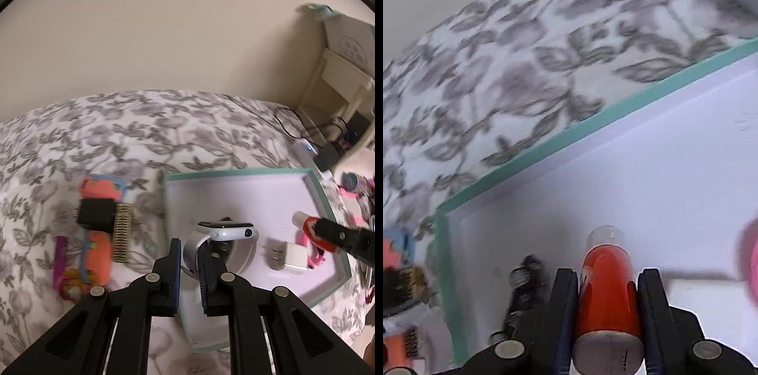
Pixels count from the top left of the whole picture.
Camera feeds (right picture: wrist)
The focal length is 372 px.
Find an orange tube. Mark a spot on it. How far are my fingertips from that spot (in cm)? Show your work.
Where the fingertips would meet: at (606, 285), depth ≈ 12.9 cm
Orange tube: at (608, 288), depth ≈ 10.9 cm
Ahead = object depth - fingertip depth = 10.9 - 12.9 = -2.0 cm
Right of the fingertips ≈ 0.1 cm
Down from the fingertips ≈ -0.5 cm
Straight-line distance = sqrt(ahead^2 + right^2 + down^2) = sqrt((-2.0)^2 + 0.1^2 + (-0.5)^2) = 2.1 cm
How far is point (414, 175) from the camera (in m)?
0.355
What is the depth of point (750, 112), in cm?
24.4
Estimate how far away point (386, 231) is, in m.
0.318
